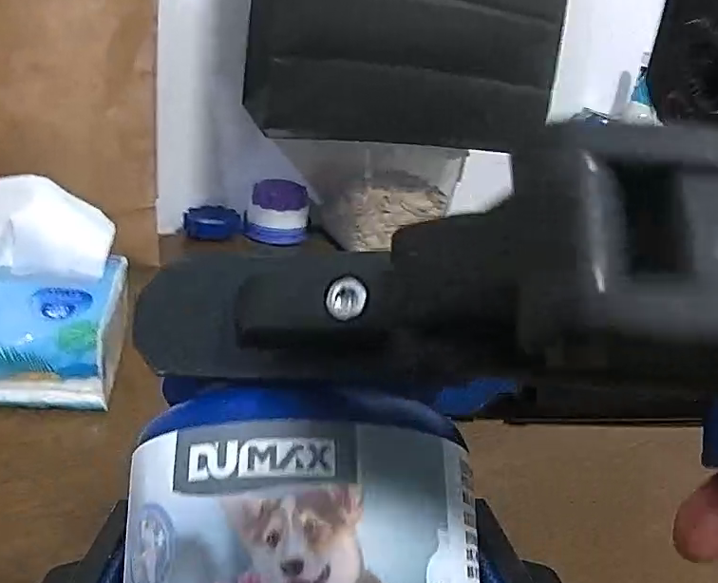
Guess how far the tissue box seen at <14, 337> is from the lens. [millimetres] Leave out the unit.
275
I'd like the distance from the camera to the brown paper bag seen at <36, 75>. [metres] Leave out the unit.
0.377
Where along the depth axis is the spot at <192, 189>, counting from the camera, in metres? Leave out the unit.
0.549
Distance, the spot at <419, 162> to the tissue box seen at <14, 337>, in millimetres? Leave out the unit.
388
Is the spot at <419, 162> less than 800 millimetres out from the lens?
Yes.
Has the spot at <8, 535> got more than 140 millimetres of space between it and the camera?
Yes.
